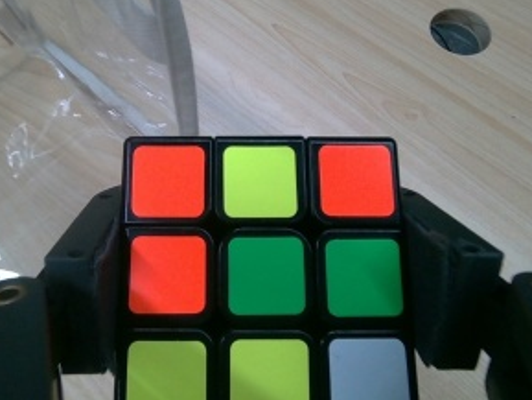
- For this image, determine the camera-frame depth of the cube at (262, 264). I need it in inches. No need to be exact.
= 3
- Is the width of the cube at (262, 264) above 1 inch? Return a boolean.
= False
